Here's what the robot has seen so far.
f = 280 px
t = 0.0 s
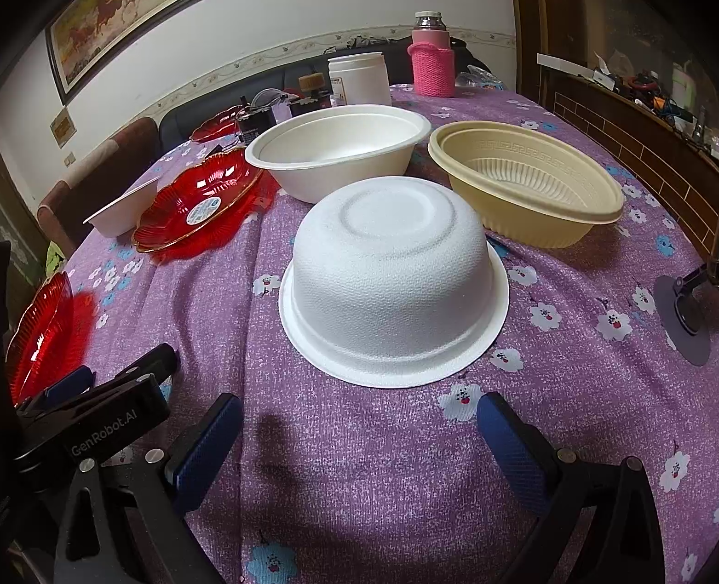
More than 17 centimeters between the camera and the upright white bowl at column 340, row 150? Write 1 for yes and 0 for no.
1
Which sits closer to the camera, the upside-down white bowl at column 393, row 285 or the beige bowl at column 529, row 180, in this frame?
The upside-down white bowl.
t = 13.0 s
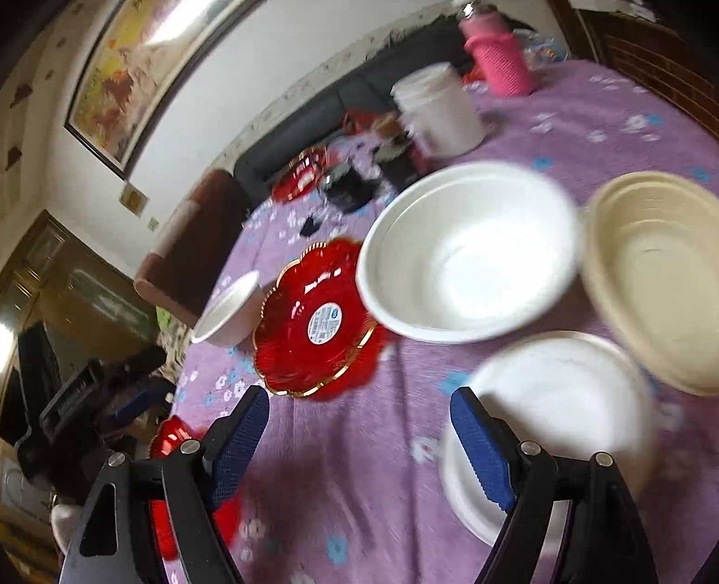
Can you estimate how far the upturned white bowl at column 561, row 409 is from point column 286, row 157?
Approximately 160.1 centimeters.
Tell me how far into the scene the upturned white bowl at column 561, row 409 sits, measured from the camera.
Approximately 8.8 centimeters.
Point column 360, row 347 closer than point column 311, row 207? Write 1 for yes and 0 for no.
1
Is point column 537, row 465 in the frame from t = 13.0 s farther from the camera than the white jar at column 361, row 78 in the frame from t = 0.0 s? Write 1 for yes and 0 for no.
0
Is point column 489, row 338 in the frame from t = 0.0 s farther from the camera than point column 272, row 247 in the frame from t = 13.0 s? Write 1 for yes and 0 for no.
0
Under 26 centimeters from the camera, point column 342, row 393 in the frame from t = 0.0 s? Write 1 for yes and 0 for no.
1
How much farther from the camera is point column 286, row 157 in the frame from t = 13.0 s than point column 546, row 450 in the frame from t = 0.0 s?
133.3 centimeters.
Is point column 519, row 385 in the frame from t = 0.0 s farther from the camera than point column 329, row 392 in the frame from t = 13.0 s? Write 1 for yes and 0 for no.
0
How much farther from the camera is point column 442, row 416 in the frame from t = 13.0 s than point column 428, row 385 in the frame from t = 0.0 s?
4.4 centimeters.
